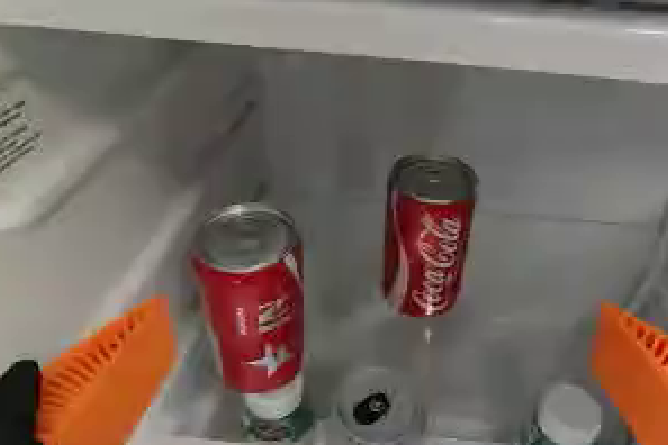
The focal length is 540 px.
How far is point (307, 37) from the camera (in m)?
0.16
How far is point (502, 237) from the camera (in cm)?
52.0
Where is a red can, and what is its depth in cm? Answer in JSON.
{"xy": [428, 189], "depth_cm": 33.0}
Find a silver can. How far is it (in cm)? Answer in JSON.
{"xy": [378, 410], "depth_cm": 33.9}
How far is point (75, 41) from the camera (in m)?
0.22
